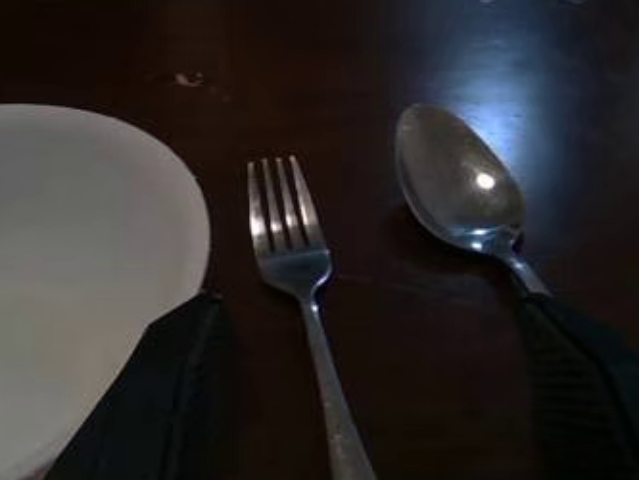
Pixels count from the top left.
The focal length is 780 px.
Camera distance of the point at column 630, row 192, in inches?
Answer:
10.8in.
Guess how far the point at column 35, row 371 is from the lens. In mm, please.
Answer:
210mm.
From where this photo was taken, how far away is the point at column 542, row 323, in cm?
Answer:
10.0cm.
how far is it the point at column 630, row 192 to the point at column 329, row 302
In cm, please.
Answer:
11.8cm.
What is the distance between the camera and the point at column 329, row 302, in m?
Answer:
0.230m.
